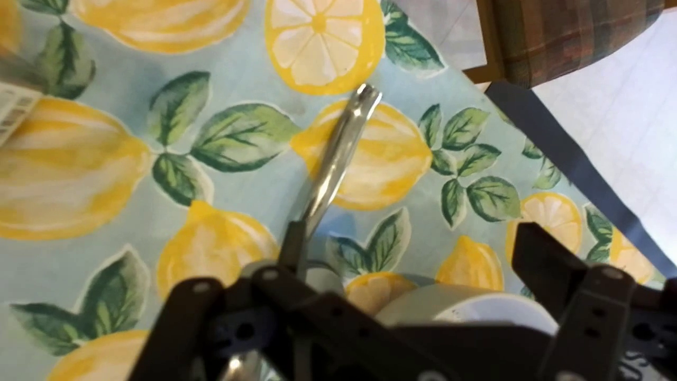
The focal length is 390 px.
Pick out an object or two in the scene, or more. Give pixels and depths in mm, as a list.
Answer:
- bowl (408, 304): 226 mm

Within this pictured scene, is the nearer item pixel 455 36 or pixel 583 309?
pixel 583 309

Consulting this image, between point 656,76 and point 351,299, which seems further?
point 656,76

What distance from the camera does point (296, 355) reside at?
0.319ft

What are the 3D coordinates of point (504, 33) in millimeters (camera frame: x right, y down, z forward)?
(278, -265, 655)

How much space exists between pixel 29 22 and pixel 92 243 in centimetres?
10.3

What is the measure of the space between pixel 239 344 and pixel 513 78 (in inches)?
27.40

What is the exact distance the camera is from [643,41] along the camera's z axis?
1.438 metres

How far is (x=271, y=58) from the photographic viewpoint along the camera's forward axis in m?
0.210

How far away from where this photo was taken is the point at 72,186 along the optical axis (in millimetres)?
185

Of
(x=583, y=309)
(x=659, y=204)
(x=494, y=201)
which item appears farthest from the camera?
(x=659, y=204)

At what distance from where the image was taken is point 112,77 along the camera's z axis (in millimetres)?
185

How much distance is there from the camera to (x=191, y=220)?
0.207 m

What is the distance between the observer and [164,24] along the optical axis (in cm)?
19.0

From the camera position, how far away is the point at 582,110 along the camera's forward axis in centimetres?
136.6

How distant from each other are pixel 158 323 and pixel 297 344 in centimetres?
3.4

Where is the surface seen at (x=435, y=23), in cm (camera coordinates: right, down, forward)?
(27.1, -47.4, 109.6)

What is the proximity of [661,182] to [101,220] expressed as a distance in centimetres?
200.4
